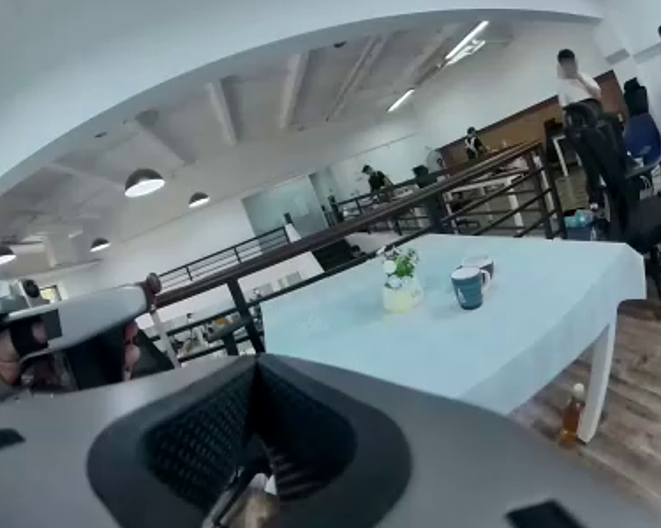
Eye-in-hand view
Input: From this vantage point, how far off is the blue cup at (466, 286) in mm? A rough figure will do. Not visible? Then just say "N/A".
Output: Roughly 663 millimeters.
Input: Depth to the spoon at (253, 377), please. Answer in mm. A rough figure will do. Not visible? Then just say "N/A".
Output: N/A
